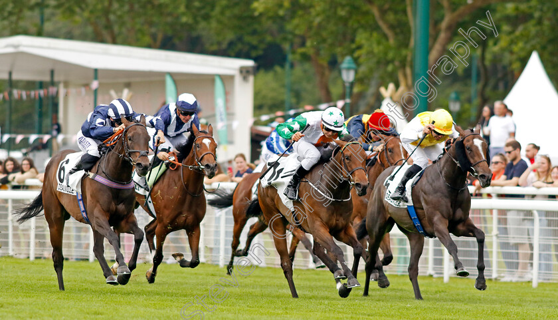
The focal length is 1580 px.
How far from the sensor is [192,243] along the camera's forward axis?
17031 millimetres

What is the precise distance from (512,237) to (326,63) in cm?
3377

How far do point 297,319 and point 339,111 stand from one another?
136 inches

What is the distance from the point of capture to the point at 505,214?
65.1 ft

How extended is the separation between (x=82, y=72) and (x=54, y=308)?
28.3 metres

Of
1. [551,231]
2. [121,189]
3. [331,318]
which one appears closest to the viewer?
[331,318]

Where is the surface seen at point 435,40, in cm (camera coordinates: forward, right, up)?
(4616, 456, 347)

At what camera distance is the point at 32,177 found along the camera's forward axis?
81.9 feet

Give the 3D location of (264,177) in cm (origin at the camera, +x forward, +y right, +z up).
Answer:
(1722, -16, -19)

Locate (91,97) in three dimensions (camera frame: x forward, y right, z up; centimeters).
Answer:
(4584, -544, 181)

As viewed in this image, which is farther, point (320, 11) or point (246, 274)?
point (320, 11)

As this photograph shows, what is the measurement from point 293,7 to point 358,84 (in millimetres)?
5126

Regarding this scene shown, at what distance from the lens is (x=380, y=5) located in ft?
154

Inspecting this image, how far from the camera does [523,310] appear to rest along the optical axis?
47.8ft

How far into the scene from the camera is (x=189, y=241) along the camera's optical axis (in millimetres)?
17219

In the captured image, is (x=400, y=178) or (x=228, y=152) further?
(x=228, y=152)

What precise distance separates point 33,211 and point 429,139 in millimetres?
4891

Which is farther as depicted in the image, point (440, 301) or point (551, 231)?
point (551, 231)

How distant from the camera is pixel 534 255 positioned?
1914 centimetres

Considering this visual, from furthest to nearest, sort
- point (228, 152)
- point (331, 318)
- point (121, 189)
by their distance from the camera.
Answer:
point (228, 152)
point (121, 189)
point (331, 318)

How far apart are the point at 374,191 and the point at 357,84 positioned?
107ft

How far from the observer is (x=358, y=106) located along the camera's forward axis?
75.6 meters

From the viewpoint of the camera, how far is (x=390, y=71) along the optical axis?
4694 centimetres
